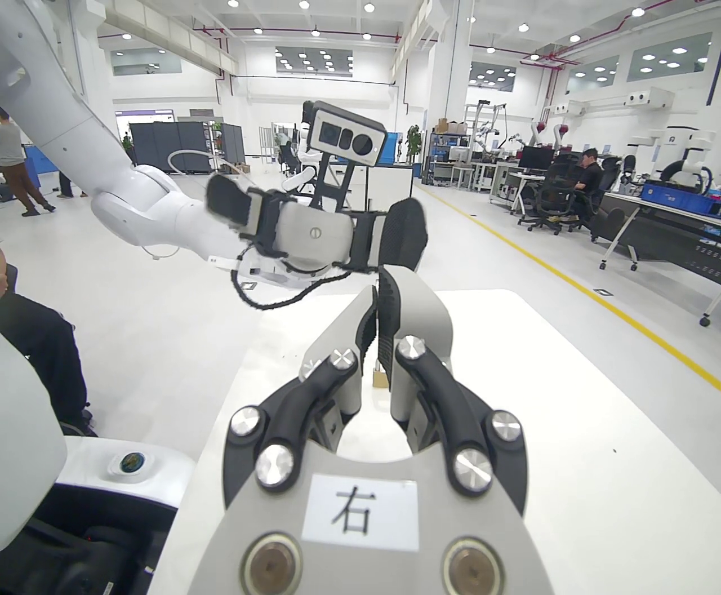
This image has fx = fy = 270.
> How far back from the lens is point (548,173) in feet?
roughly 13.1 feet
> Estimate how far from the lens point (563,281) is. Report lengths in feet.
roughly 8.1 feet
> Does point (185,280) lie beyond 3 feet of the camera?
yes
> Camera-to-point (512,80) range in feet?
roughly 19.8 feet
